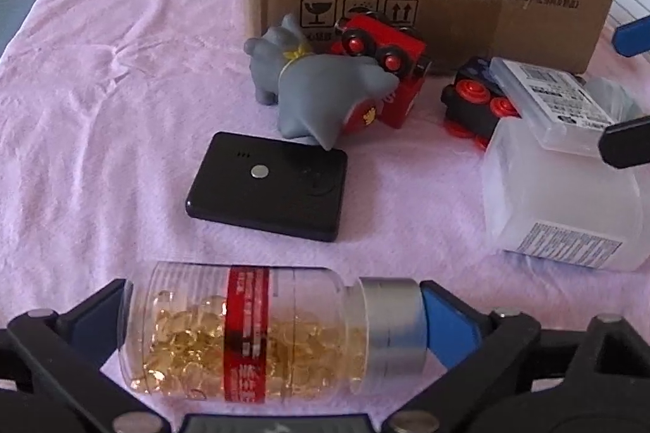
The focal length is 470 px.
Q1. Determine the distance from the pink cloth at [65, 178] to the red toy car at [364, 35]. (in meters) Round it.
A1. Around 0.17 m

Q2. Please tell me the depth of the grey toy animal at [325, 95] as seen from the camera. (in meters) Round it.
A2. Around 0.21 m

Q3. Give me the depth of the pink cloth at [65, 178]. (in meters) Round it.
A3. Around 0.22 m

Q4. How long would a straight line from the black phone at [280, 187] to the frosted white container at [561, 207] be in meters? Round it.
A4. Around 0.12 m

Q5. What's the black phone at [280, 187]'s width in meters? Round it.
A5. Around 0.07 m

